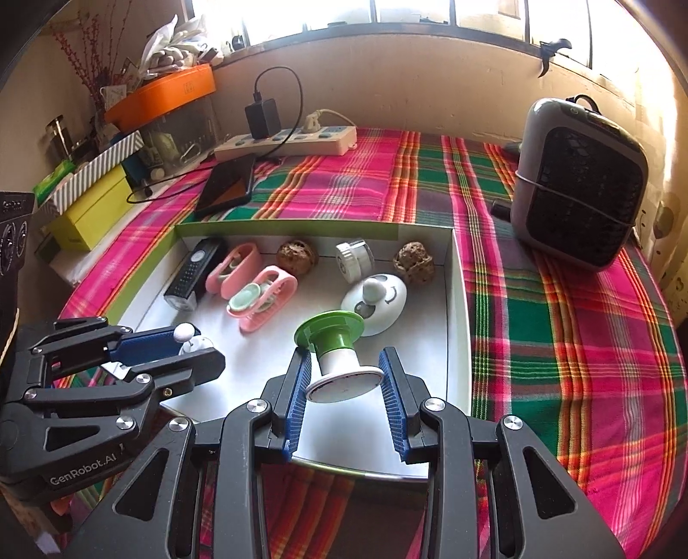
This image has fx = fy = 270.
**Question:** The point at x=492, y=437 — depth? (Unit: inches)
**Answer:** 2.5 in

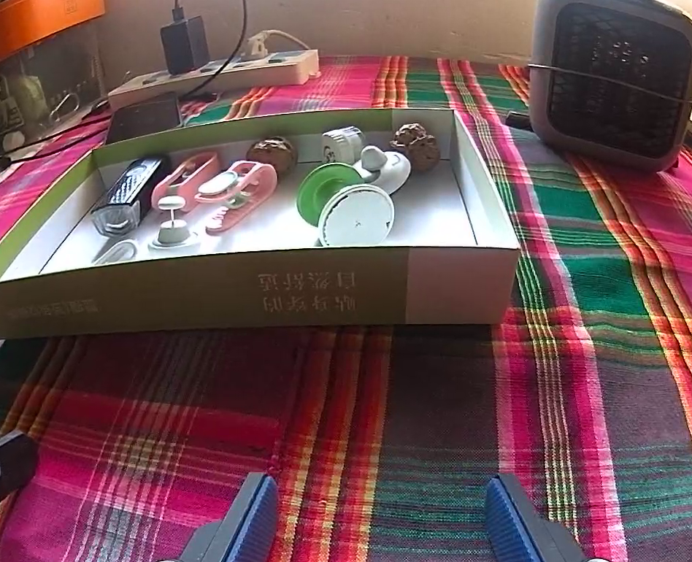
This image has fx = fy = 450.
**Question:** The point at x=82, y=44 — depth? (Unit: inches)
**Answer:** 20.6 in

